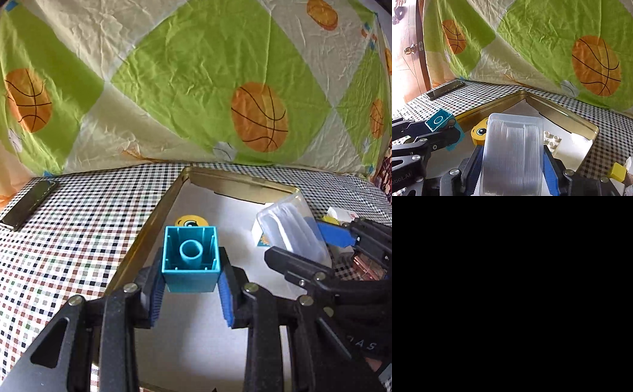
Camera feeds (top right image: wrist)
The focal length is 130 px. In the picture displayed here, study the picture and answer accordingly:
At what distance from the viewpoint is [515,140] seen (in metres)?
0.107

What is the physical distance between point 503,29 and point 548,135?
33.6 centimetres

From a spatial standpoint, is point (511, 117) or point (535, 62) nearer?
point (511, 117)

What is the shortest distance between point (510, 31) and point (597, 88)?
300 mm

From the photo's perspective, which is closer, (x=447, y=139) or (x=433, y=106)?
(x=447, y=139)

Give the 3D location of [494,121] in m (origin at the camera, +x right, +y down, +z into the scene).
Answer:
(-0.017, 0.022, 0.119)

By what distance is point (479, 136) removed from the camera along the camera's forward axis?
7.27 inches

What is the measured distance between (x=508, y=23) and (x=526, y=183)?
15.29 inches

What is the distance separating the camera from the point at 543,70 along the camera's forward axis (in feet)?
1.219

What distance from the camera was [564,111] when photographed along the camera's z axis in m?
0.235

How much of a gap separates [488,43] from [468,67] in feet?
0.411

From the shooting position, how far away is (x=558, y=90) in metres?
0.384

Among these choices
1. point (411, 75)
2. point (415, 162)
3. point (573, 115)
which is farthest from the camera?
point (411, 75)

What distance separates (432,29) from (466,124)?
1.812 feet

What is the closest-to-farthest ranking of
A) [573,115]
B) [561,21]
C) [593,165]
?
[593,165], [573,115], [561,21]

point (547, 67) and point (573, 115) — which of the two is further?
point (547, 67)

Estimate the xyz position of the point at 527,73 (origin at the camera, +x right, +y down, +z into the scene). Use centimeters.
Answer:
(4.7, -8.1, 41.0)

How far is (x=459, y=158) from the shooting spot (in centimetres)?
17.6

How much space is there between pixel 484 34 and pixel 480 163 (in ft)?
1.391

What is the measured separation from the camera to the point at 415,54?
553 mm

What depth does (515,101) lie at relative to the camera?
30.0cm

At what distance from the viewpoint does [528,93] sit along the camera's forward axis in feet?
0.982

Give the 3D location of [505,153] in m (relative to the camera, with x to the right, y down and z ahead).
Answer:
(-0.006, 0.045, 0.098)
